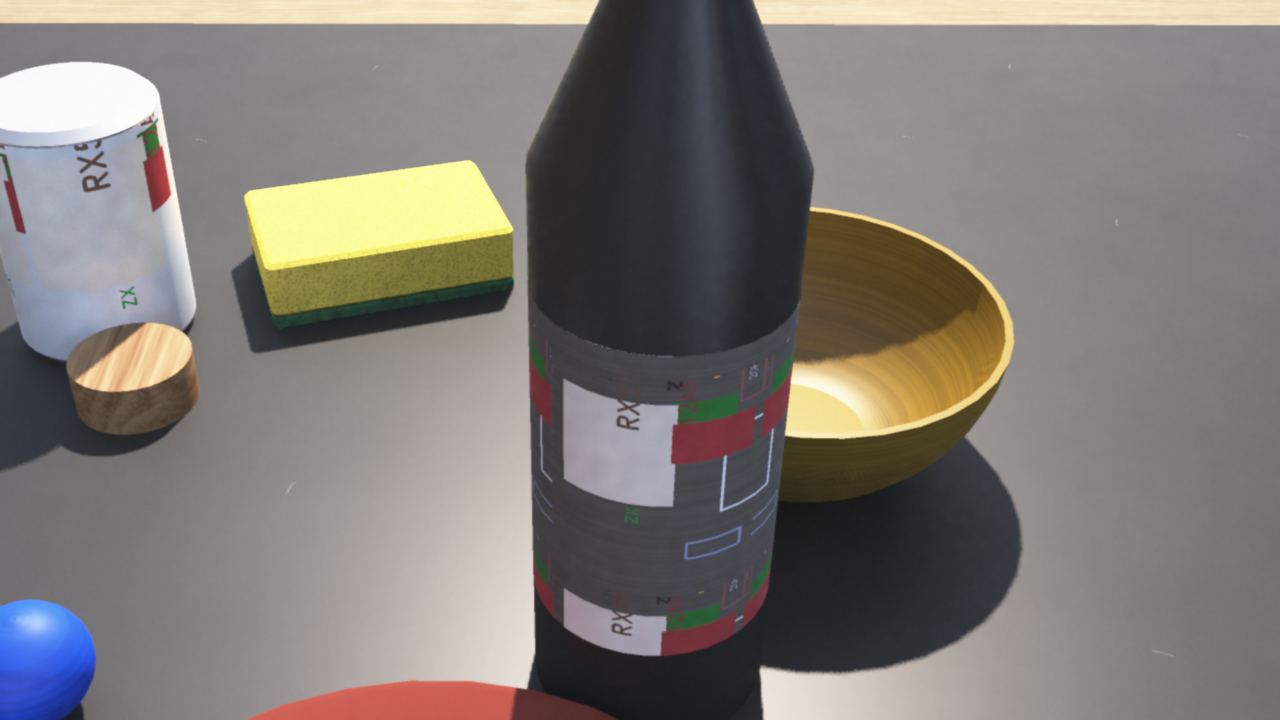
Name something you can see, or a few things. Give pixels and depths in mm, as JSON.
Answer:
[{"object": "cylinder", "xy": [133, 378], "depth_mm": 565}]

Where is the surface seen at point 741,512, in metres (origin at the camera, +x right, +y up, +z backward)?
(0.029, -0.044, -0.406)

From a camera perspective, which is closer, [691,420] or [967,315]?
[691,420]

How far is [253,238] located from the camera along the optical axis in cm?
65.9

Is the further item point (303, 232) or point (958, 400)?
point (303, 232)

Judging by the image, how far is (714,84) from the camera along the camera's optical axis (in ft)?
1.108

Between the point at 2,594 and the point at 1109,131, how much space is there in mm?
633

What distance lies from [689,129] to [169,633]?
26.9 cm

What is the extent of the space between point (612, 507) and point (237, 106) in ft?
1.685

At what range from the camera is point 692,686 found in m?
0.439

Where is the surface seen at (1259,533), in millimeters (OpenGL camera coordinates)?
(236, -66, -541)

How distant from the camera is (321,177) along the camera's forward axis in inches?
29.59

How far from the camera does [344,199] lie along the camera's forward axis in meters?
0.665

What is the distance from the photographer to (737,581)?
1.386 feet

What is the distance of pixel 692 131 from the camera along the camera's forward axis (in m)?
0.339

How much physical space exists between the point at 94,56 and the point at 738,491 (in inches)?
24.97

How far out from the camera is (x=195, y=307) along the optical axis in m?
0.637

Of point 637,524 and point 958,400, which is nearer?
point 637,524
